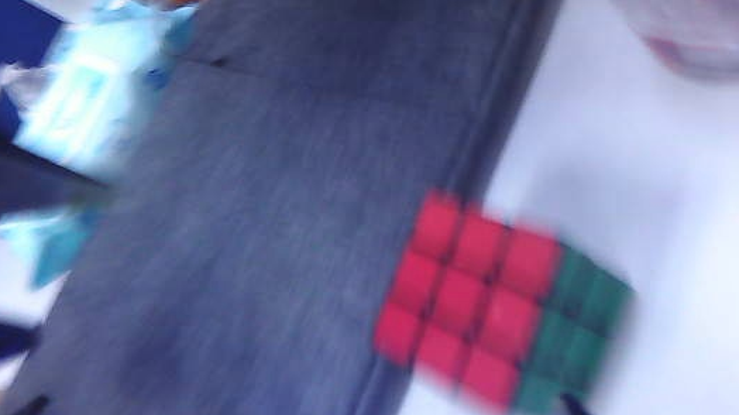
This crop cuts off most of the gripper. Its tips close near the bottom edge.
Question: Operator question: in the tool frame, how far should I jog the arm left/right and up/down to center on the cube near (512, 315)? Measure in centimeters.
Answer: right 5.2, down 6.1

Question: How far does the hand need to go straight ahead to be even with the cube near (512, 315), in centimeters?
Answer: 7.8

